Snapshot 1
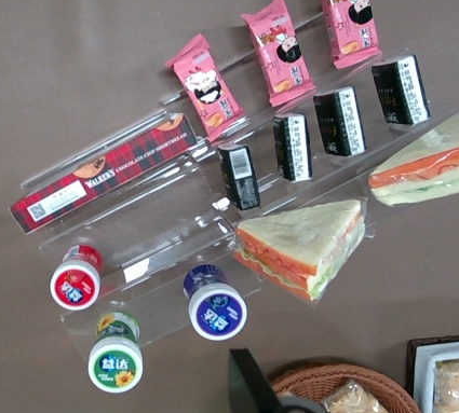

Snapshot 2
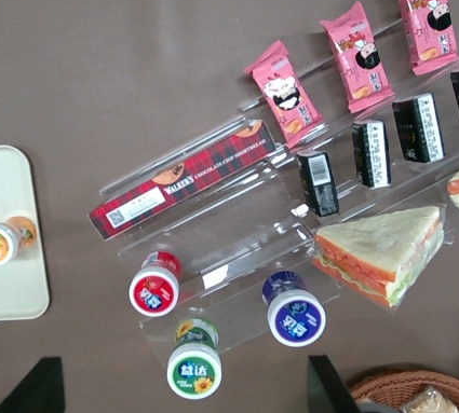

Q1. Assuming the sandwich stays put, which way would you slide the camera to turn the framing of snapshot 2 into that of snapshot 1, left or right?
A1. right

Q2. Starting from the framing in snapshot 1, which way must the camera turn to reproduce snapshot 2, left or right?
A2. left

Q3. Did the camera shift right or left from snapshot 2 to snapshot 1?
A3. right

